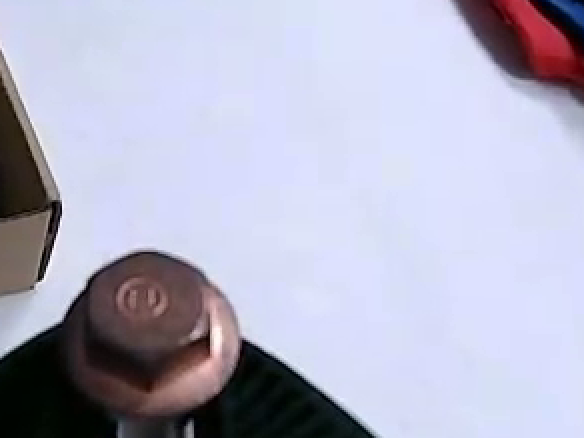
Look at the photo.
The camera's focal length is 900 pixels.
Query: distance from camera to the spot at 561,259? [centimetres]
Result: I'd say 41.9 cm.
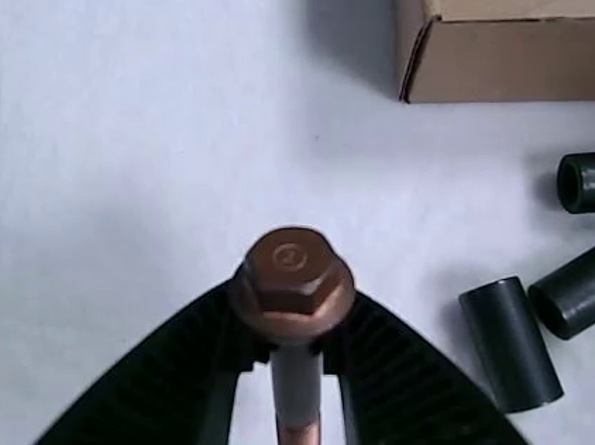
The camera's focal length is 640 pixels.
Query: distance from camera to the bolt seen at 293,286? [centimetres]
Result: I'd say 10.4 cm.
